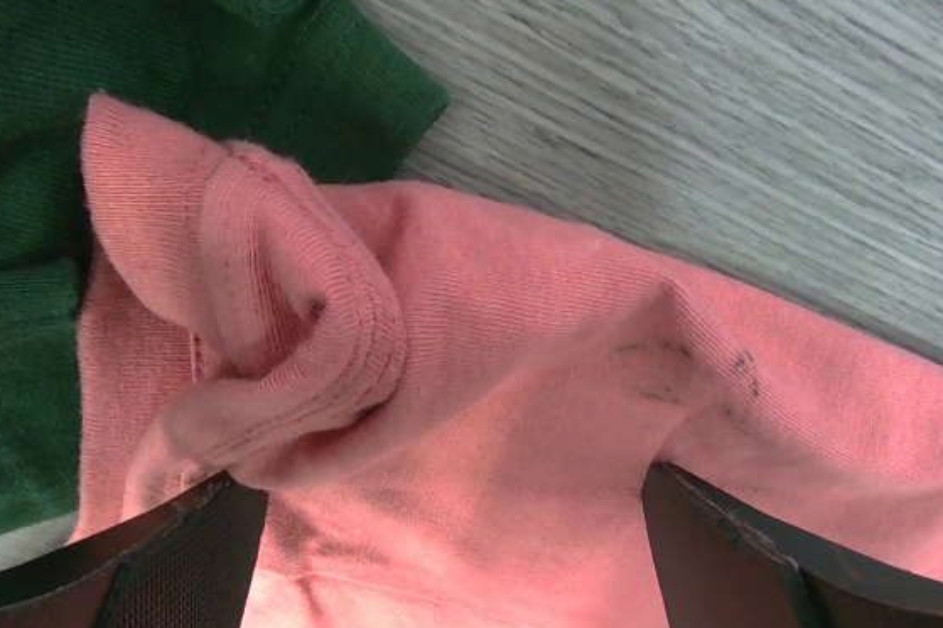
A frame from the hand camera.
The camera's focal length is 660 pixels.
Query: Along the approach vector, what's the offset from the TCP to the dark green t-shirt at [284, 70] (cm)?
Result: about 2.4 cm
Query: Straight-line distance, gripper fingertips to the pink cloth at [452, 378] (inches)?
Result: about 1.8 in
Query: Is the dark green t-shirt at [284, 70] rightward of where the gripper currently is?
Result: no
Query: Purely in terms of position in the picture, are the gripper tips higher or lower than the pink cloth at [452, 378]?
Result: lower
